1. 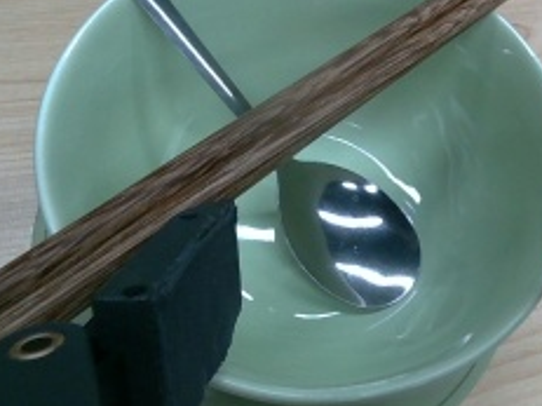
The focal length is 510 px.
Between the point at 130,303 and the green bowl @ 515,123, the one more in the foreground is the point at 130,303.
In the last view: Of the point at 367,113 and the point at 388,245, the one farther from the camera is the point at 367,113.
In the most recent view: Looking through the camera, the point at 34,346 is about 70 mm away.
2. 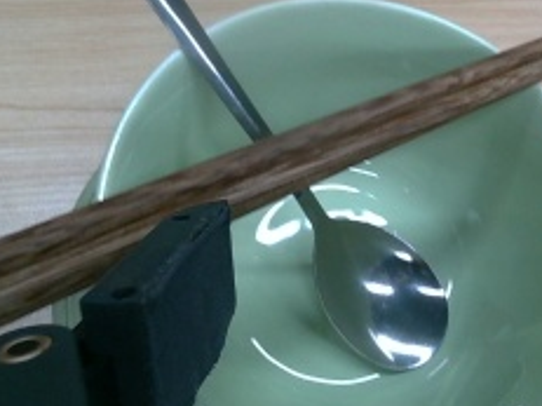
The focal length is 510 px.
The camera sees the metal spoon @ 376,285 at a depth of 137 mm.
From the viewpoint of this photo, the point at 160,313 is 71 mm away.
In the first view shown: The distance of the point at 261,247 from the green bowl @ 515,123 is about 84 mm.
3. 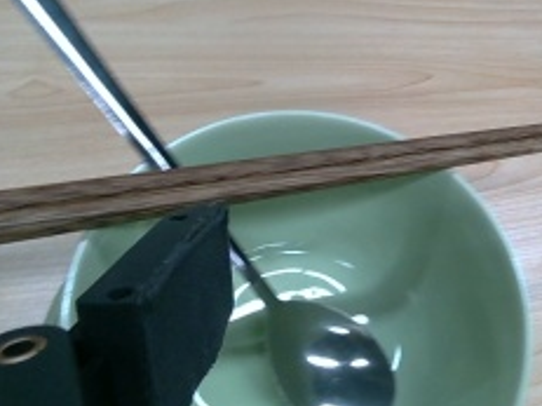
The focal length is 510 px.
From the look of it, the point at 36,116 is 246 mm from the camera.
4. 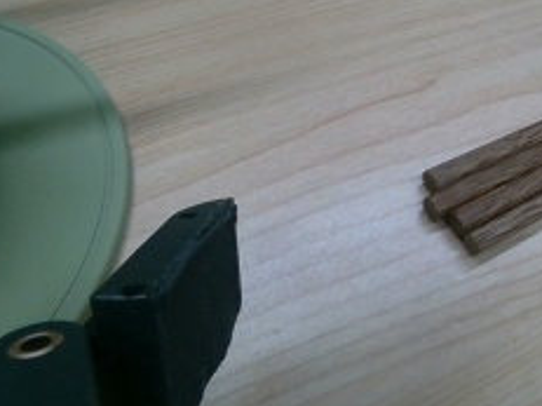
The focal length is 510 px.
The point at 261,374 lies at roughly 121 mm from the camera.
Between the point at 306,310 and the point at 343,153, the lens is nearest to the point at 306,310.
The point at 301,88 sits 168 mm from the camera.
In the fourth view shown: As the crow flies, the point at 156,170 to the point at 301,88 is 53 mm.
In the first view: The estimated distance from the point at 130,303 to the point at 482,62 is 117 mm.
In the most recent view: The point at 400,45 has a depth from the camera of 177 mm.
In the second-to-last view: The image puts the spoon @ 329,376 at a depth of 155 mm.
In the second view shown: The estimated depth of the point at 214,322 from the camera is 87 mm.
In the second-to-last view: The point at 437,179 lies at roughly 160 mm from the camera.
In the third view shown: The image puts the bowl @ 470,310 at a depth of 152 mm.
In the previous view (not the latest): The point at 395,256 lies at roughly 180 mm from the camera.
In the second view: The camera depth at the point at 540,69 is 131 mm.
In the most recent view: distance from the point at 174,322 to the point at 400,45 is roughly 140 mm
